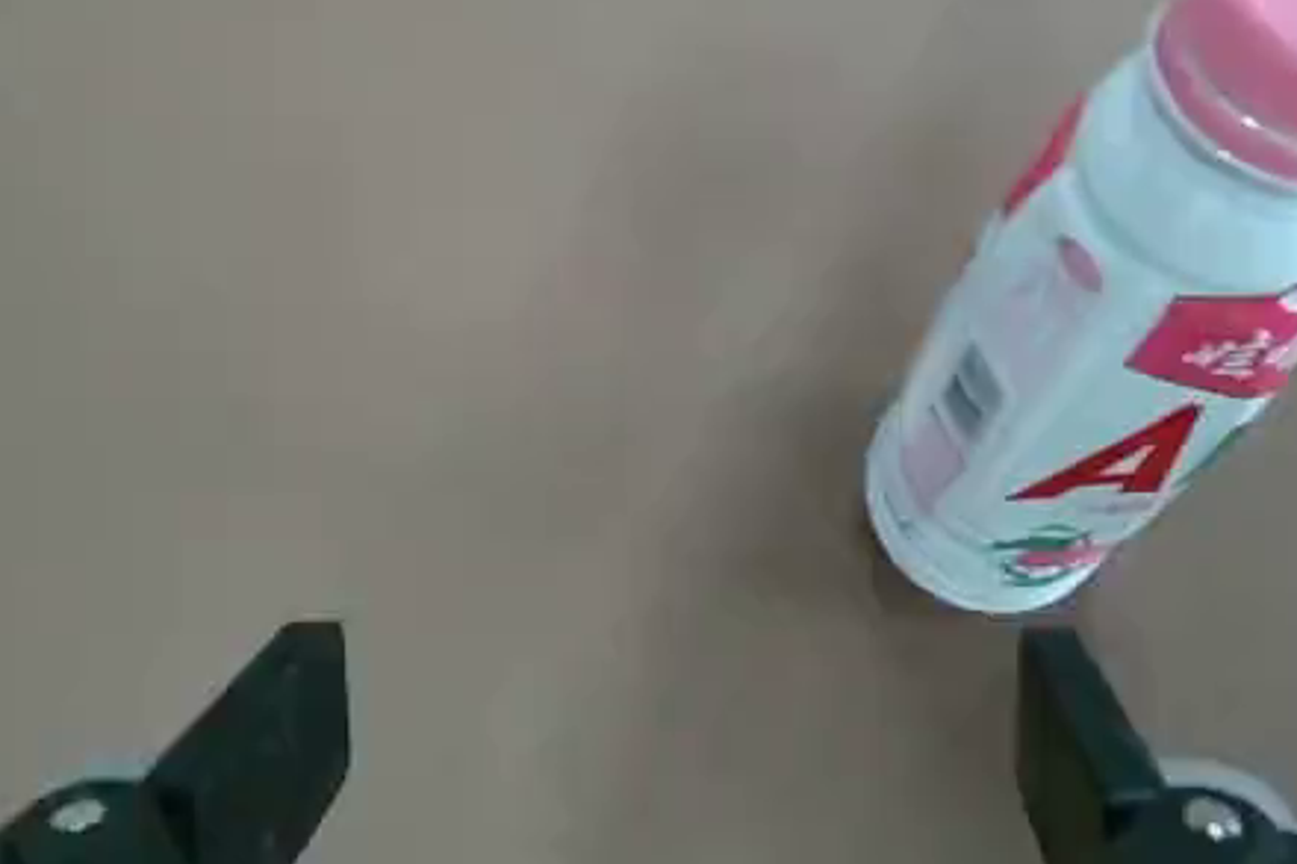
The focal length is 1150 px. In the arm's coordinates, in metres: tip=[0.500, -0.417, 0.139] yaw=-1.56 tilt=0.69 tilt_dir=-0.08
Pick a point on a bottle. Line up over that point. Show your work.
Bottle: pixel (1154, 272)
Going straight down, the gripper lands at: (681, 789)
Error right in the picture: about 0.068 m
Error up in the picture: about 0.053 m
Picture right, in the arm's axes = (cos(yaw), sin(yaw)) = (cos(-1.56), sin(-1.56)) = (0.011, -1.000)
Picture up, in the arm's axes = (-sin(yaw), cos(yaw)) = (1.000, 0.011)
Move = error right * picture right + error up * picture up = 0.068 * (0.011, -1.000) + 0.053 * (1.000, 0.011) = (0.054, -0.067) m
Goal = tip + move = (0.500, -0.417) + (0.054, -0.067) = (0.554, -0.484) m
Distance to move = sqrt(0.054^2 + (-0.067)^2) = 0.086 m
Lined up already (within 0.02 m)? 0.086 >= 0.02, so no
